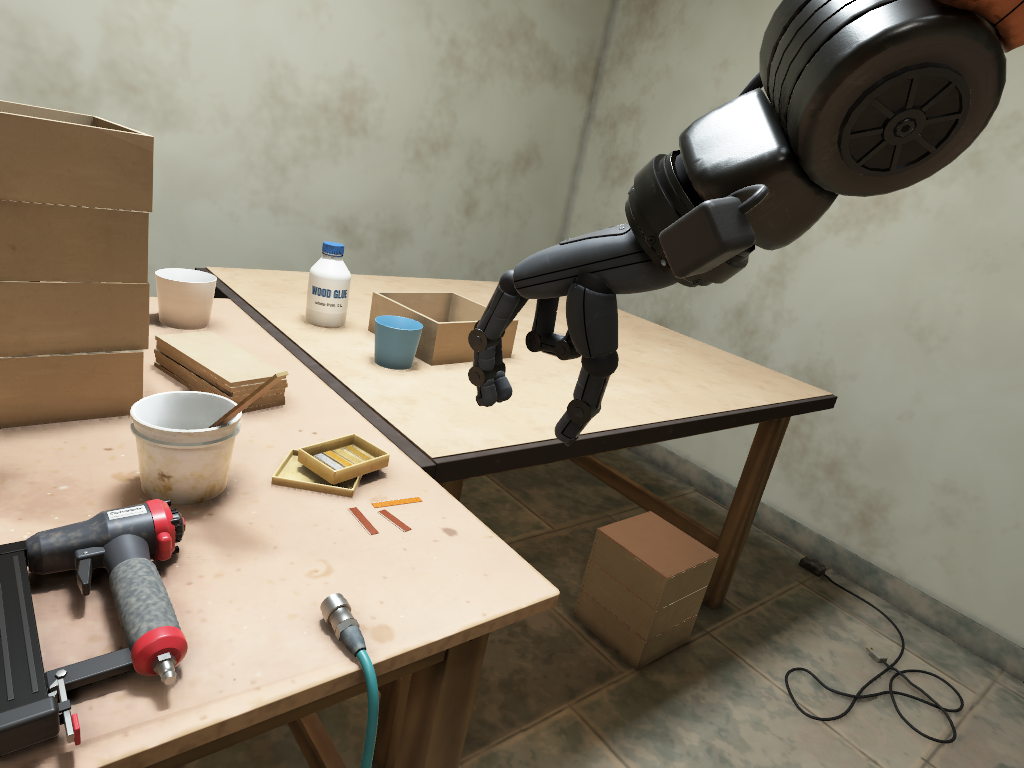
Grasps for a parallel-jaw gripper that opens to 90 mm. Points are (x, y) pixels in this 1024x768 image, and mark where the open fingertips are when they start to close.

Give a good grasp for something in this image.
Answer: [[330, 646], [368, 629]]

